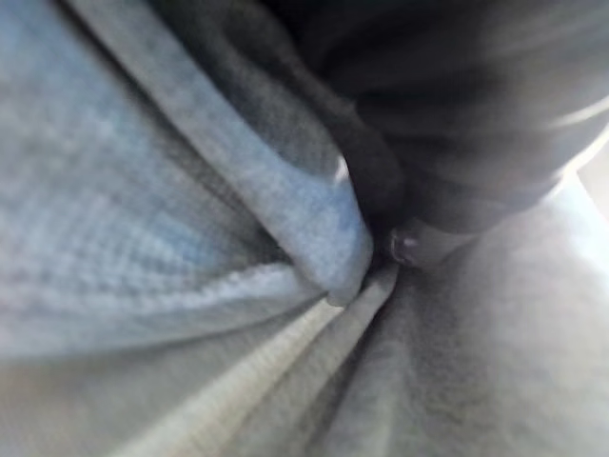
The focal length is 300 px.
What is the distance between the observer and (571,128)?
0.140ft

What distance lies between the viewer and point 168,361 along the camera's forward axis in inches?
2.72

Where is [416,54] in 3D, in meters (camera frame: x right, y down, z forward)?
(0.015, -0.026, 0.041)

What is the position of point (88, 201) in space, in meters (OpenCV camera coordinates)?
(-0.039, -0.008, 0.052)

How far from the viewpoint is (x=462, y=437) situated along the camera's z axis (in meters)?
0.06

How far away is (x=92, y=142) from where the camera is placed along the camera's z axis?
5.1 centimetres

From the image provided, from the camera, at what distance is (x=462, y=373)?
0.217 ft

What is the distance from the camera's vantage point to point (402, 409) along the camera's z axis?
0.07 meters

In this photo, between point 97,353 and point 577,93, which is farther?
point 97,353

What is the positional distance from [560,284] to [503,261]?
0.01 m

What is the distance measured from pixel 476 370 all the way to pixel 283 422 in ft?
0.15

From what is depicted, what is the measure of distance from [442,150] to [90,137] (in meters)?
0.07

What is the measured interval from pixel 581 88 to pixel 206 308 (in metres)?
0.07

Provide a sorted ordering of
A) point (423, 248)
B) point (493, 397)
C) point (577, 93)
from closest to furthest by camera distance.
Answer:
1. point (577, 93)
2. point (493, 397)
3. point (423, 248)

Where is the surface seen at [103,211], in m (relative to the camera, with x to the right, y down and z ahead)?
(-0.038, -0.006, 0.054)

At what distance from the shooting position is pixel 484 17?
34 millimetres

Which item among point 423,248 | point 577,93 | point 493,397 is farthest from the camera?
point 423,248

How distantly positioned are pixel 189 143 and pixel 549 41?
0.190ft

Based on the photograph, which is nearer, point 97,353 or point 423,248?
point 97,353

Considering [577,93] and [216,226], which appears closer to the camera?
[577,93]

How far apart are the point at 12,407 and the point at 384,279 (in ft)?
0.28

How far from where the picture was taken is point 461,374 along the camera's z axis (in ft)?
0.22

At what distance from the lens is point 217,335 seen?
0.242ft
